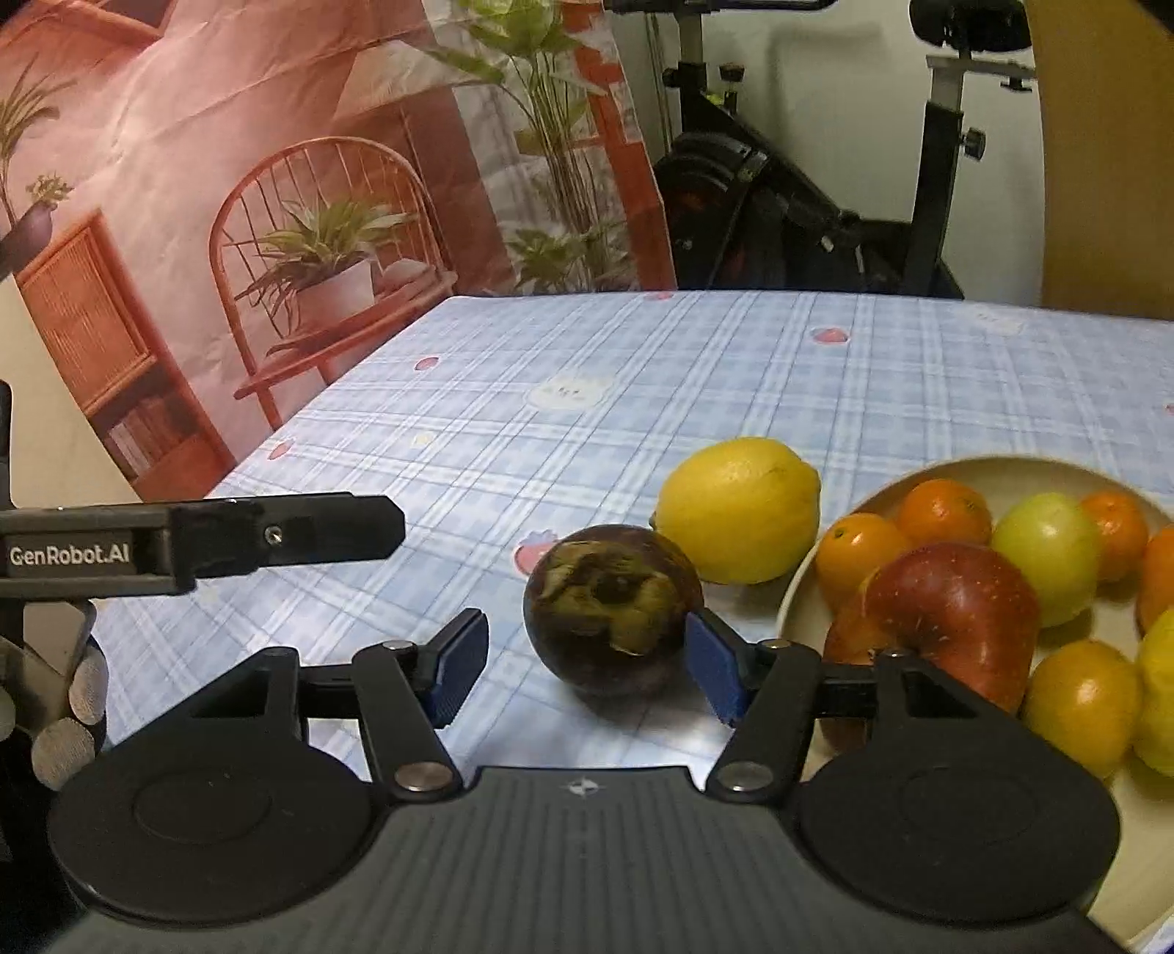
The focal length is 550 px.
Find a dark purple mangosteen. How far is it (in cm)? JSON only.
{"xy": [613, 613], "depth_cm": 13.8}
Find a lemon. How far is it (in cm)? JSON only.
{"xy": [738, 507], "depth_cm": 18.1}
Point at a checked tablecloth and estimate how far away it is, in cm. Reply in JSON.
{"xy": [661, 382], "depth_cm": 35.6}
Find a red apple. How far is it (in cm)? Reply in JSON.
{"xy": [954, 617], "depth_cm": 11.0}
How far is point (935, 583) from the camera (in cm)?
11.8
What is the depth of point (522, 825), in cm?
4.8
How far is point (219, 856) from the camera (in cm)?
3.6
